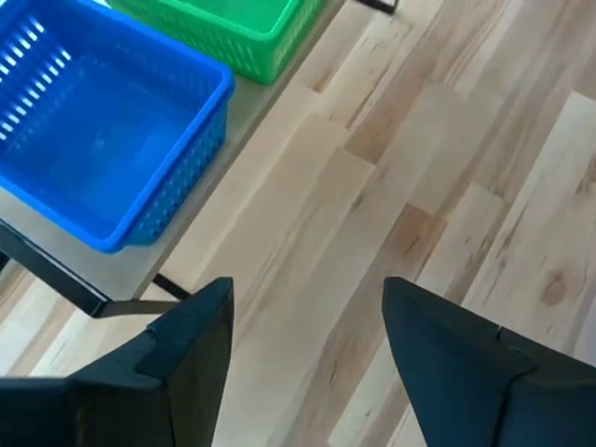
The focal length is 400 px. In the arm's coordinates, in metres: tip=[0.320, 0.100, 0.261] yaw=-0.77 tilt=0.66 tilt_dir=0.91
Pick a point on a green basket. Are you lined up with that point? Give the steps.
Green basket: pixel (246, 31)
Going straight down, the gripper lands at: (318, 337)
Gap right in the image ≈ -0.032 m
Gap up in the image ≈ 0.151 m
Image right, in the arm's axes = (cos(yaw), sin(yaw)) = (cos(-0.77), sin(-0.77)) = (0.718, -0.696)
Image up, in the arm's axes = (-sin(yaw), cos(yaw)) = (0.696, 0.718)
Move = gap right × image right + gap up × image up = -0.032 × (0.718, -0.696) + 0.151 × (0.696, 0.718) = (0.082, 0.131) m
Target = tip + move = (0.320, 0.100) + (0.082, 0.131) = (0.402, 0.231) m
Distance to move = √(0.082² + 0.131²) = 0.155 m
Lined up (within 0.02 m)? 0.155 ≥ 0.02, so no
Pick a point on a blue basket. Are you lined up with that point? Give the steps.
Blue basket: pixel (72, 101)
Going straight down, the gripper lands at: (318, 337)
Gap right in the image ≈ -0.162 m
Gap up in the image ≈ 0.151 m
Image right, in the arm's axes = (cos(yaw), sin(yaw)) = (cos(-0.77), sin(-0.77)) = (0.718, -0.696)
Image up, in the arm's axes = (-sin(yaw), cos(yaw)) = (0.696, 0.718)
Move = gap right × image right + gap up × image up = -0.162 × (0.718, -0.696) + 0.151 × (0.696, 0.718) = (-0.011, 0.221) m
Target = tip + move = (0.320, 0.100) + (-0.011, 0.221) = (0.309, 0.321) m
Distance to move = √((-0.011)² + 0.221²) = 0.221 m
Lined up (within 0.02 m)? 0.221 ≥ 0.02, so no
